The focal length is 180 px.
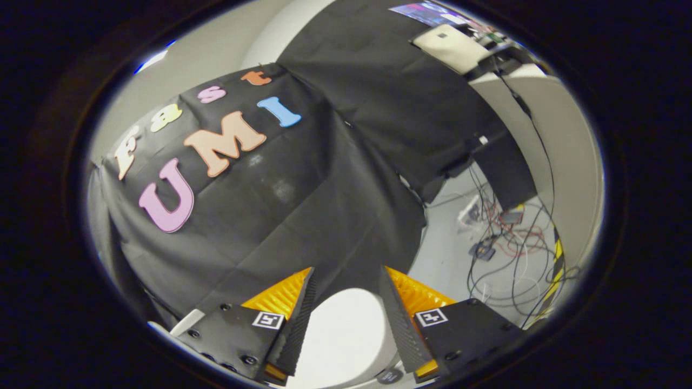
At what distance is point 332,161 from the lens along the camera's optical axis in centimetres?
92.3

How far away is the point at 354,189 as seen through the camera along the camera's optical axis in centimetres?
92.0

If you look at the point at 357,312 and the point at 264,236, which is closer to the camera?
the point at 357,312

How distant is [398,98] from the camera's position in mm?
840

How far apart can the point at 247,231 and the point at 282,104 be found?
0.870 m

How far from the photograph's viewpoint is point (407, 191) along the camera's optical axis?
1.064 meters

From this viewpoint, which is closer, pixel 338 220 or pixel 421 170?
pixel 338 220

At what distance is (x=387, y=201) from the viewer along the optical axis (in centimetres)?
95.4

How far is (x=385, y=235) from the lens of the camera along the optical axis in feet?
2.927

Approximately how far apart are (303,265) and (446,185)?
40.23 inches

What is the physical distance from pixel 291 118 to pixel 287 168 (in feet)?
1.255

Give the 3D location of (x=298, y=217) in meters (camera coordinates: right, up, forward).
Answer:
(-0.225, -0.078, 0.732)

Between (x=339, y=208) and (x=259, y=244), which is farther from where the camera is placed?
(x=339, y=208)

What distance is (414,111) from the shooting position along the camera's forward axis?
2.795 feet

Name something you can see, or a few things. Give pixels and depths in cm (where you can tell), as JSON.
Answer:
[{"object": "white partition", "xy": [562, 151]}, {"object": "beige box", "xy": [451, 47]}, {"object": "yellow-black hazard strip", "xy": [557, 265]}, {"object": "pale floor", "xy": [448, 259], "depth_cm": 61.1}]

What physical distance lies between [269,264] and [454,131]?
119.7cm

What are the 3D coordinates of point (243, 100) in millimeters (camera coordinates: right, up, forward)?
(-641, 692, 741)

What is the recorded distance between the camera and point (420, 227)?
1.017m
